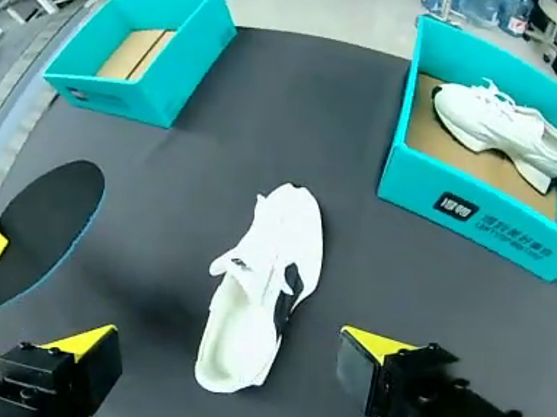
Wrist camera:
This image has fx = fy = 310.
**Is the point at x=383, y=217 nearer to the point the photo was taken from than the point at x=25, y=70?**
yes

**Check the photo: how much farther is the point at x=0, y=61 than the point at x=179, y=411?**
Something like 60.5 cm.

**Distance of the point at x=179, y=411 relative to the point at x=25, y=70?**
About 134.4 cm apart.

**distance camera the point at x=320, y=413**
Looks like 35.3 cm.

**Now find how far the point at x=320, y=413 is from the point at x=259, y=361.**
Around 13.8 cm.

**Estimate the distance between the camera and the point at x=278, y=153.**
50.1 cm, roughly.

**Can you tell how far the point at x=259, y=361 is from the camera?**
About 32.5 cm from the camera.

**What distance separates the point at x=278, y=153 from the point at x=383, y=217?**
Close to 19.7 cm.

